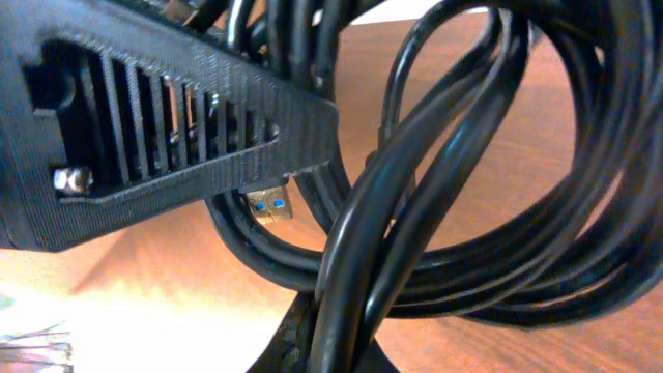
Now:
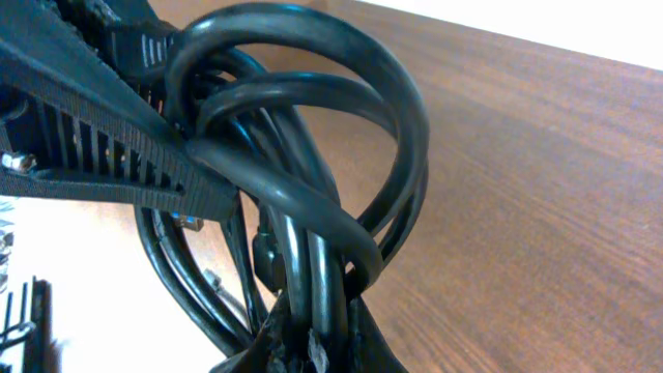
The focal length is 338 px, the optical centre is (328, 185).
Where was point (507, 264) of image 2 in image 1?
hidden
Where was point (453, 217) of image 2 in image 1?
[519, 212]
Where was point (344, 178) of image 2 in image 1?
hidden
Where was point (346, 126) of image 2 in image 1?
[368, 151]
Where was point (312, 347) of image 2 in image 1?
on the gripper
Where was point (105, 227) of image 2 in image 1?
[157, 322]
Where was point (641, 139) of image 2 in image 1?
out of view
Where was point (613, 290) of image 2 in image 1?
out of view
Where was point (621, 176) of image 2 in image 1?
out of view
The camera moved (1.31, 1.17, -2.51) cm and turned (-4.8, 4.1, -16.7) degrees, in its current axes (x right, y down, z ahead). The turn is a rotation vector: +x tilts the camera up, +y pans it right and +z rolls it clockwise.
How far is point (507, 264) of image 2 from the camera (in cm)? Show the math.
Match in image 1: hidden, so can't triangulate
Depth ≈ 29.3 cm
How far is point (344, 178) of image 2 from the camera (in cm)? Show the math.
Match in image 1: hidden, so can't triangulate
Depth ≈ 42.0 cm
